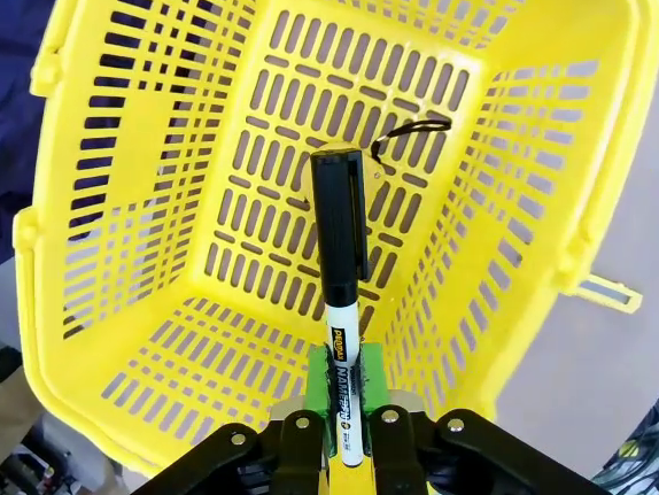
The distance from the camera to the point at 86,457 is 188.7 cm.
In camera coordinates, the white marker @ 339,254 has a depth of 12.3 cm.
Measured in 3D, the distance from the white marker @ 339,254 to the point at 2,321 is 237.6 cm.
In terms of distance to the camera, between the point at 60,458 and the point at 21,123 the larger belongs to the point at 60,458.
Of the point at 2,321 and the point at 203,67, the more remote from the camera is the point at 2,321.
